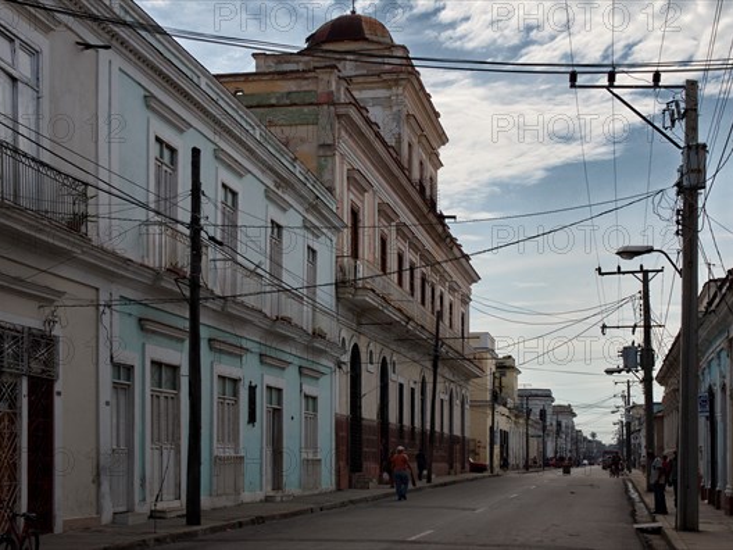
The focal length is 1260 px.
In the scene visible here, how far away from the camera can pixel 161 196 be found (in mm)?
22952

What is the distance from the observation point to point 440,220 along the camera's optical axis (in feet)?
177

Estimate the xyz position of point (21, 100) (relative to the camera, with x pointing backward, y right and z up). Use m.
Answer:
(-17.22, -4.74, 2.39)

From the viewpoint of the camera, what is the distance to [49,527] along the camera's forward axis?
17708 millimetres

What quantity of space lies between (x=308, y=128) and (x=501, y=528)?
18408mm

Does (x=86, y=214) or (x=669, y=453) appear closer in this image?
(x=86, y=214)

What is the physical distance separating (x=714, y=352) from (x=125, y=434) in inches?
564

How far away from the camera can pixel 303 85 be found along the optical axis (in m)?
37.4

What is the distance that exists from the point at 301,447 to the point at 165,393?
10.1 metres

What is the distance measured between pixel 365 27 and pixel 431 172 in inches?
387

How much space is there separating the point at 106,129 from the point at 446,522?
8821mm

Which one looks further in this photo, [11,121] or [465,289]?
[465,289]

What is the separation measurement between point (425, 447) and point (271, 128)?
19.9m

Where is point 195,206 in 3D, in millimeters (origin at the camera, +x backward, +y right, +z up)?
(-19997, -2728, 1094)

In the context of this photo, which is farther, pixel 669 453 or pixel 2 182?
pixel 669 453

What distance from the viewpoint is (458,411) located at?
6482cm

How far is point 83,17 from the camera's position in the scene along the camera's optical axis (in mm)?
18930

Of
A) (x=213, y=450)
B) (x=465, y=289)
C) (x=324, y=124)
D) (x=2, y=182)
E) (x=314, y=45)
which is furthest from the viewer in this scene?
(x=465, y=289)

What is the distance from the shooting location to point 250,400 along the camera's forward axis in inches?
1110

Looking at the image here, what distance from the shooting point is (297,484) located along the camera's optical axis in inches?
1263

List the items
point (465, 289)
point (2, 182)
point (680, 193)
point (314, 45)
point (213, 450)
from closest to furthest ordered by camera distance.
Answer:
1. point (2, 182)
2. point (680, 193)
3. point (213, 450)
4. point (314, 45)
5. point (465, 289)

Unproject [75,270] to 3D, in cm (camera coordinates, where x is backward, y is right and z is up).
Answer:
(-1879, -435, 7)

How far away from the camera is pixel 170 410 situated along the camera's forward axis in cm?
2316
